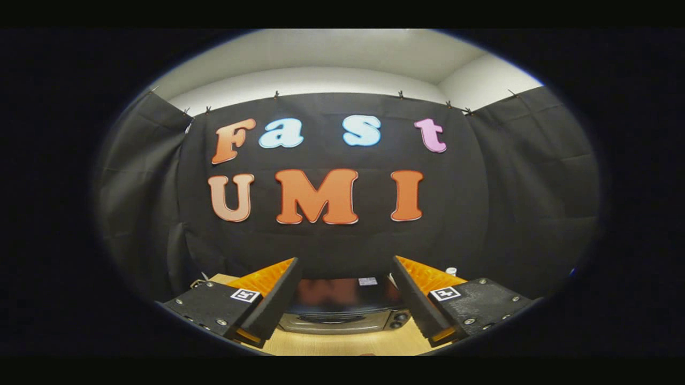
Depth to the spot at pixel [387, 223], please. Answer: around 77.4 cm
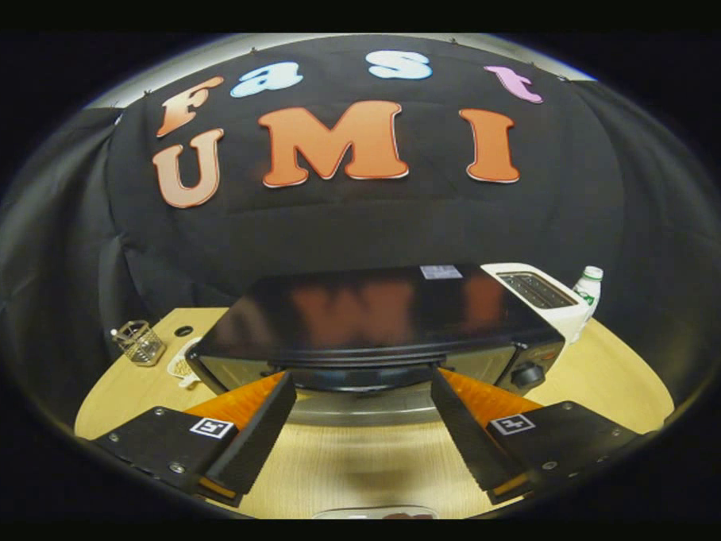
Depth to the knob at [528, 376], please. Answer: around 18.9 cm
